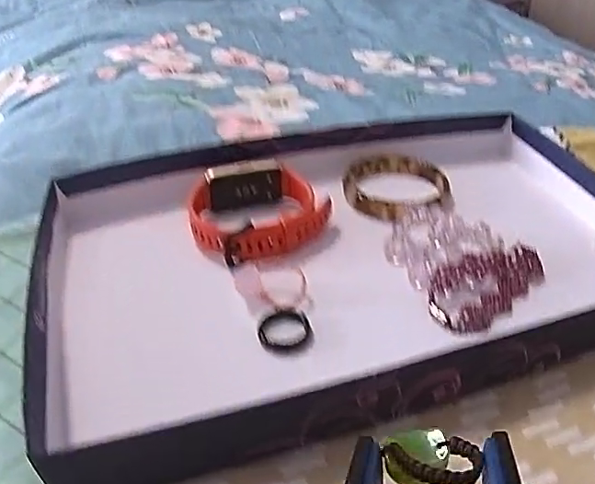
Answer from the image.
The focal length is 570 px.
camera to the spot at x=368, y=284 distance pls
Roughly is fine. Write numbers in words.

Two hundred fifty-nine millimetres

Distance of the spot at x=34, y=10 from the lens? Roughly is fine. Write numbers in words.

One thousand two hundred ninety millimetres

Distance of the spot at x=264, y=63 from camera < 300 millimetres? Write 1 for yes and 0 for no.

0

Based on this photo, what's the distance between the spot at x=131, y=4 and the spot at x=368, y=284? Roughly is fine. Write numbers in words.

One thousand eighty-nine millimetres

